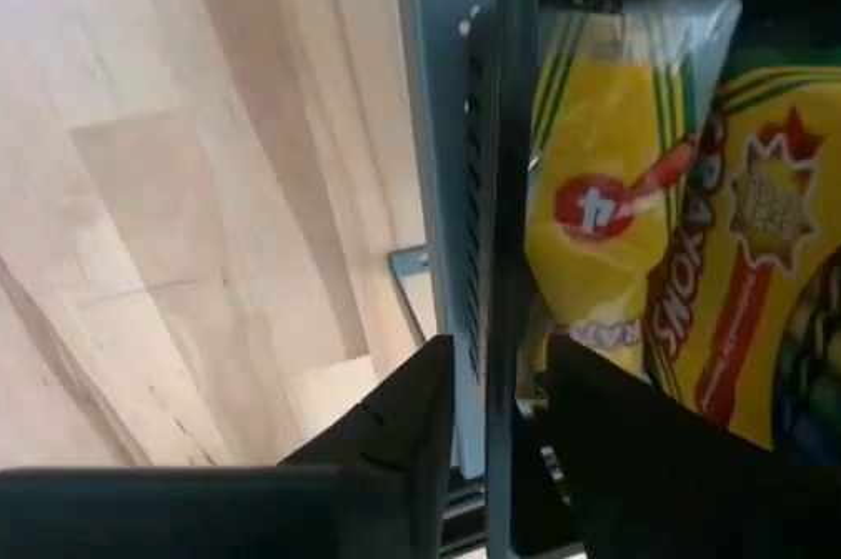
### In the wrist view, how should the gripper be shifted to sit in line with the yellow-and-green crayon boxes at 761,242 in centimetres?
4.1 centimeters right, 2.7 centimeters up

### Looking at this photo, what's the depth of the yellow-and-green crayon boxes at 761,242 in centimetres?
9.1 centimeters

